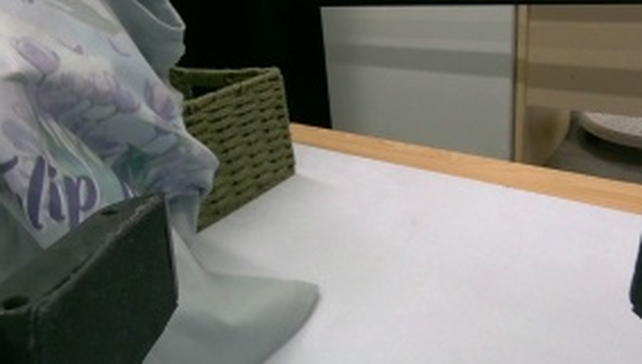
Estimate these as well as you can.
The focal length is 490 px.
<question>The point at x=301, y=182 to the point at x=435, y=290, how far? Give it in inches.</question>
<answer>~9.0in</answer>
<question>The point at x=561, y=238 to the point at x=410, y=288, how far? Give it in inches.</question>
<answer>~5.1in</answer>
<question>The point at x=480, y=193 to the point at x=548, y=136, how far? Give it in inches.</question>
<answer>~57.1in</answer>
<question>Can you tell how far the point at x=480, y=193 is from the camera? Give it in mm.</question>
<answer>~454mm</answer>
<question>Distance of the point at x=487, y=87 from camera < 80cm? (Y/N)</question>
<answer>N</answer>
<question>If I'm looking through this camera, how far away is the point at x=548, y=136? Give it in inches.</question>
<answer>~67.9in</answer>
